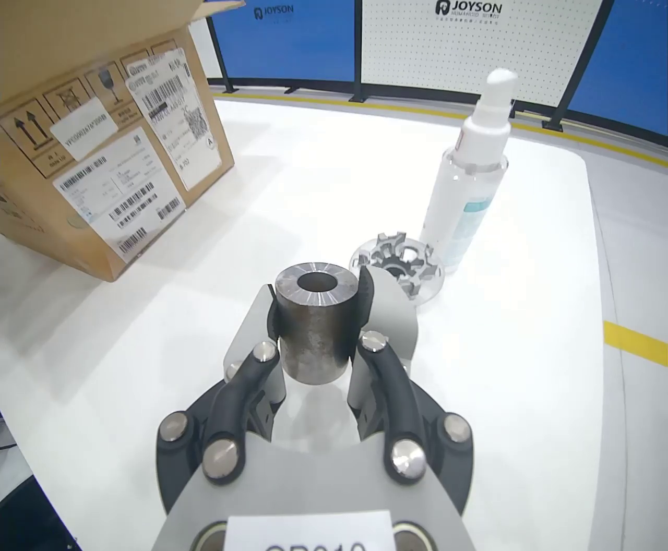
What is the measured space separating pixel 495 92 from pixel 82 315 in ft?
1.162

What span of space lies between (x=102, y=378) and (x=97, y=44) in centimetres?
25.8

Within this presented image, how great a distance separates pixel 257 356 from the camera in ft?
0.274

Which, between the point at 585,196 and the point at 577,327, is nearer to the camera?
the point at 577,327

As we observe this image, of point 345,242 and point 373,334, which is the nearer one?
point 373,334

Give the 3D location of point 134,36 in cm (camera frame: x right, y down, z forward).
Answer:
(-16.3, -20.2, 19.1)

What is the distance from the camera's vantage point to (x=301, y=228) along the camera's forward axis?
26.6 centimetres

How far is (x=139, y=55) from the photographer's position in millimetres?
202

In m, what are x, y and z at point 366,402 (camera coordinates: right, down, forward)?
(0.013, 0.044, 0.086)

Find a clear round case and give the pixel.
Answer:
[434, 284]

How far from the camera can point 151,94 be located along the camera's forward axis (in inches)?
8.80

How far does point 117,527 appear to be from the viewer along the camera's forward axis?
0.430 feet

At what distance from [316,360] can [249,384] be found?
0.041 m

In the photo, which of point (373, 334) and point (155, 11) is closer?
point (373, 334)

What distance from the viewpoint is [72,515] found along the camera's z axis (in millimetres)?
134

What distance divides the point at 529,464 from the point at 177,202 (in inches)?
14.73

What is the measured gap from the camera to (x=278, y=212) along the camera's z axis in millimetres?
283

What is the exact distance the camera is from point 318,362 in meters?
0.112
